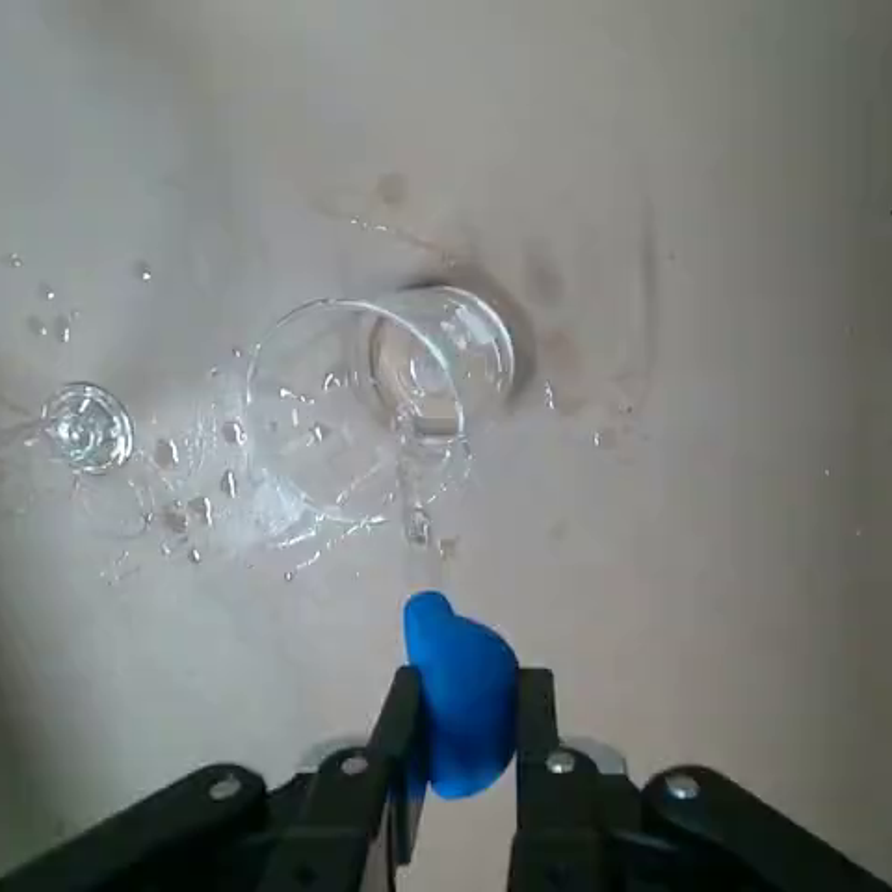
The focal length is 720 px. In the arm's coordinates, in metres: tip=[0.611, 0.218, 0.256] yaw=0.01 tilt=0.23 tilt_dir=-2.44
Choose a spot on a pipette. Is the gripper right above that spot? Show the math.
Pipette: at (463, 707)
Spot straight below the gripper: (477, 701)
Gap right in the image ≈ 0.002 m
Gap up in the image ≈ 0.011 m
Image right, in the arm's axes = (cos(yaw), sin(yaw)) = (cos(0.01), sin(0.01)) = (1.000, 0.010)
Image up, in the arm's axes = (-sin(yaw), cos(yaw)) = (-0.010, 1.000)
Move = gap right * image right + gap up * image up = 0.002 * (1.000, 0.010) + 0.011 * (-0.010, 1.000) = (0.002, 0.011) m
New position = tip + move = (0.611, 0.218) + (0.002, 0.011) = (0.613, 0.229) m
Length of the move = sqrt(0.002^2 + 0.011^2) = 0.011 m
Lined up (within 0.02 m)? 0.011 < 0.02, so yes
